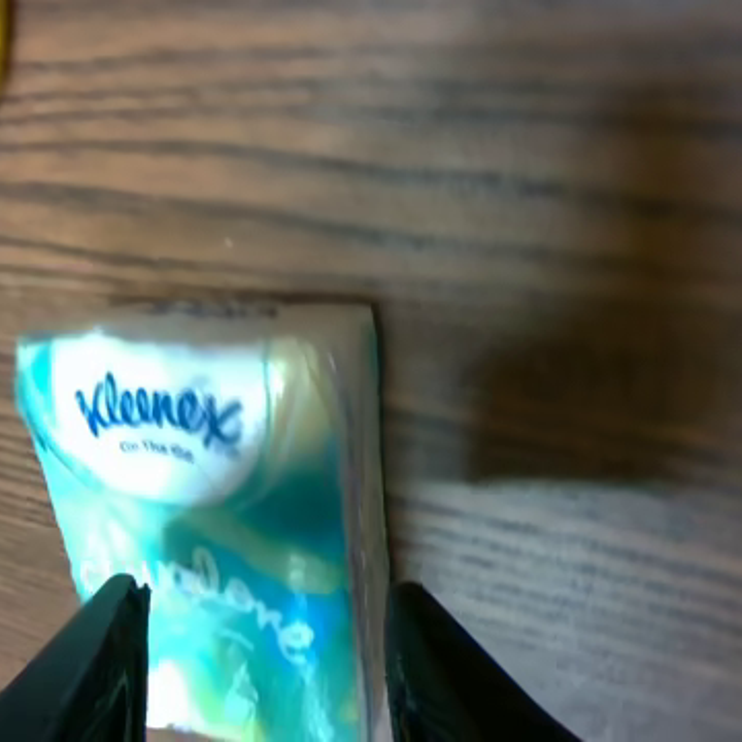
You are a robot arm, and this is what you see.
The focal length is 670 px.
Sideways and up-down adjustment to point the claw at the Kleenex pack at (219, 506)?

Left: 0.9 centimeters / up: 1.5 centimeters.

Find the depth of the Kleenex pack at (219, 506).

About 9.3 centimeters.

